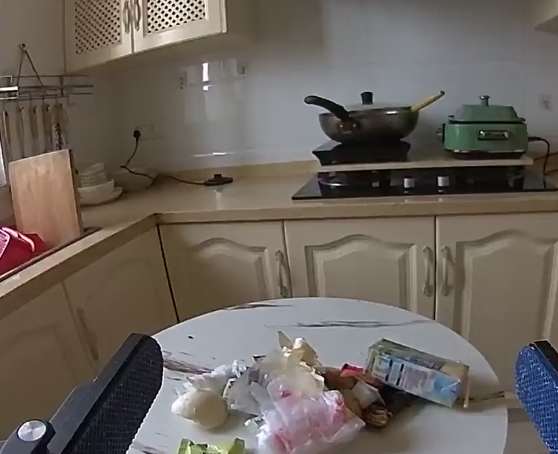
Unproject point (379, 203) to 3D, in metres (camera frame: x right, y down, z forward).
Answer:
(0.237, -0.056, 0.977)

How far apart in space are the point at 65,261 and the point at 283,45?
3.412ft

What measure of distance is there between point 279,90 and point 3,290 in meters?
1.125

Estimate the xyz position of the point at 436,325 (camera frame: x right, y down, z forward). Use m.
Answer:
(0.230, 0.147, 0.585)

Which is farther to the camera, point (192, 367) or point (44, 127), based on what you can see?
point (44, 127)

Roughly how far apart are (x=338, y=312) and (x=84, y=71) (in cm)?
134.4

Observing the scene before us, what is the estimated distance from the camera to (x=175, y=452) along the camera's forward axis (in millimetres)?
412

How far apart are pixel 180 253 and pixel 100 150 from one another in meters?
0.734

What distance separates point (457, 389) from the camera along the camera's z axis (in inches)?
15.24

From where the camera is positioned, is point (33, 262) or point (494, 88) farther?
point (494, 88)

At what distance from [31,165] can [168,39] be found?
1.913 ft

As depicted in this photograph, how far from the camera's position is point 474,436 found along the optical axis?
35.6cm

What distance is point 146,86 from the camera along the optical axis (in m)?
1.613

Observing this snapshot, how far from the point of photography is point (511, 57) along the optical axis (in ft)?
3.924

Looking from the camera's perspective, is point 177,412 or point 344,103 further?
point 344,103

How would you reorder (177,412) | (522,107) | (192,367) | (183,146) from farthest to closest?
(183,146) > (522,107) > (192,367) > (177,412)

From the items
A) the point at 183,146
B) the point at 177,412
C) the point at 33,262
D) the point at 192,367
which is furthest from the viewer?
the point at 183,146

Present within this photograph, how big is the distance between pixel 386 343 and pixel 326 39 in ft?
3.953

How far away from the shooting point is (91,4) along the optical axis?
1.275 meters

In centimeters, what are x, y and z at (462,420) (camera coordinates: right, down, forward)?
(18.8, 20.7, 38.3)

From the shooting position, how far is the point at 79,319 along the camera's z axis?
2.832ft

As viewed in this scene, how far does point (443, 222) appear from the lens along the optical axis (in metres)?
0.943

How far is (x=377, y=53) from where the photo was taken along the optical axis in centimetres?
133.3
